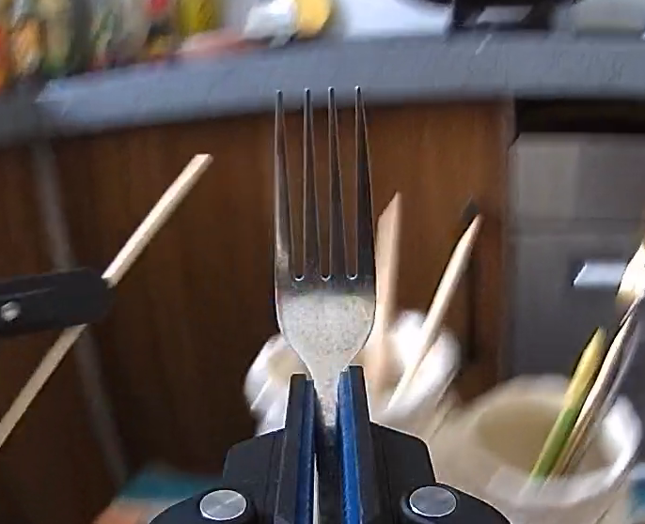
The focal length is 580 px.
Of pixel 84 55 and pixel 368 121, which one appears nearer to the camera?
pixel 368 121

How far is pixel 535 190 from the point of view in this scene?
0.465m

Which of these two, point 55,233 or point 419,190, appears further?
point 55,233

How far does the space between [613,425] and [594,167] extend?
11.12 inches

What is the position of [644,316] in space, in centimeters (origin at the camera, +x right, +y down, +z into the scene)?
(14.6, 2.6, 23.4)

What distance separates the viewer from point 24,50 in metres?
0.751

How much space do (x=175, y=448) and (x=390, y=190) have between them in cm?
40.9

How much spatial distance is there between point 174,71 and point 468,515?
1.567 ft

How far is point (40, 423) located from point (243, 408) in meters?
0.227

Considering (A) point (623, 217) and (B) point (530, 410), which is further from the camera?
(A) point (623, 217)

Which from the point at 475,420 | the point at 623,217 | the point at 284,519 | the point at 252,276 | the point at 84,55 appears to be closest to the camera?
the point at 284,519

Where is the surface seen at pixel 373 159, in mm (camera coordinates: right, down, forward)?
(44, -88, 493)

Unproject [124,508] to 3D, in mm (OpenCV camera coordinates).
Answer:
(-138, 172, 363)

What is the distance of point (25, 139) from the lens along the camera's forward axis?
547 mm

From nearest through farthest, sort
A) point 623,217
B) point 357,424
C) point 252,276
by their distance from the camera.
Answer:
point 357,424, point 623,217, point 252,276

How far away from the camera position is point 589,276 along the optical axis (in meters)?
0.433

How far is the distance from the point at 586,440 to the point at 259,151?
375 millimetres

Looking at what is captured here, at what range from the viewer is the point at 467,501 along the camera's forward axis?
0.079m

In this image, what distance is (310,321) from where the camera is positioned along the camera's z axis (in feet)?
0.472

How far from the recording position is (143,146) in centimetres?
54.2

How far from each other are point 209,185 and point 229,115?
0.231 feet

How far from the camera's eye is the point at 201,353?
23.81 inches

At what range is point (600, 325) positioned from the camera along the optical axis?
19.18 inches
